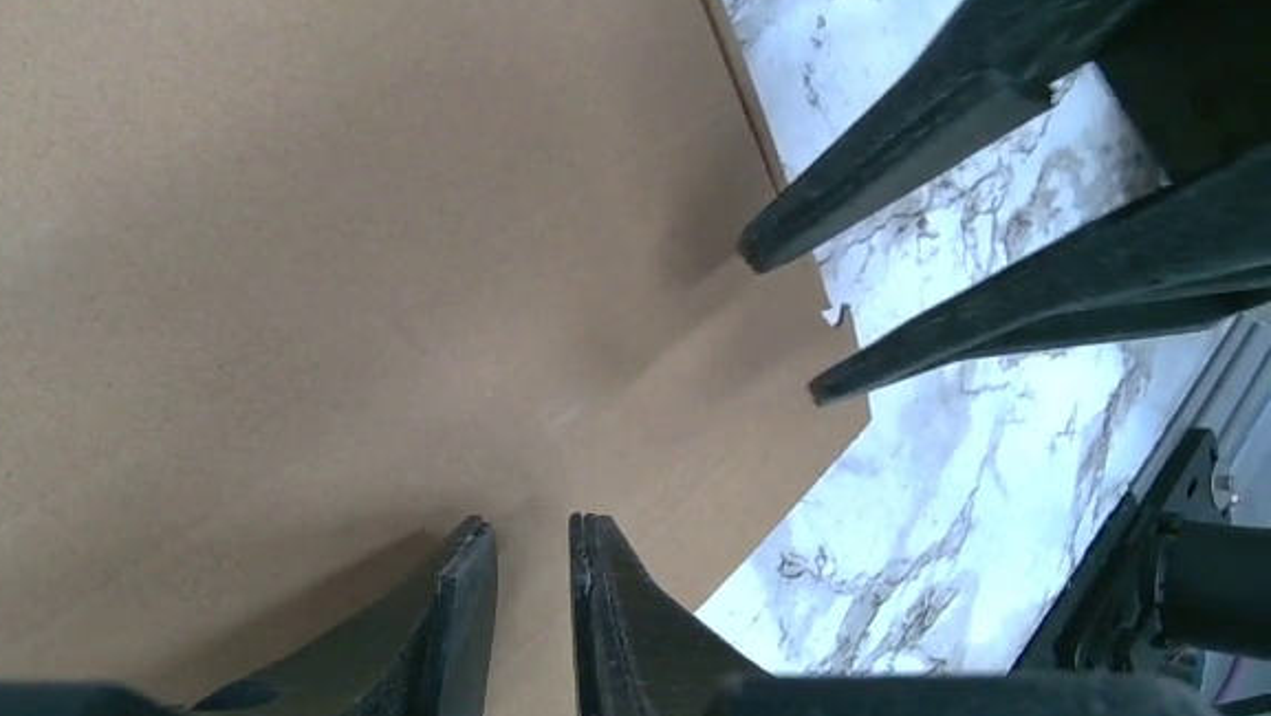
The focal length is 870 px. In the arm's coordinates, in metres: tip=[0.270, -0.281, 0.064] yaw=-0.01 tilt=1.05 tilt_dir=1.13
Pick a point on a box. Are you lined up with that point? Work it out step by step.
Box: at (305, 214)
Going straight down, the gripper lands at: (485, 527)
Offset right in the image ≈ -0.036 m
Offset up in the image ≈ 0.053 m
Image right, in the arm's axes = (cos(yaw), sin(yaw)) = (cos(-0.01), sin(-0.01)) = (1.000, -0.010)
Image up, in the arm's axes = (-sin(yaw), cos(yaw)) = (0.010, 1.000)
Move = offset right × image right + offset up × image up = -0.036 × (1.000, -0.010) + 0.053 × (0.010, 1.000) = (-0.035, 0.053) m
New position = tip + move = (0.270, -0.281) + (-0.035, 0.053) = (0.235, -0.228) m
Distance to move = √((-0.035)² + 0.053²) = 0.064 m
Lined up (within 0.02 m)? 0.064 ≥ 0.02, so no
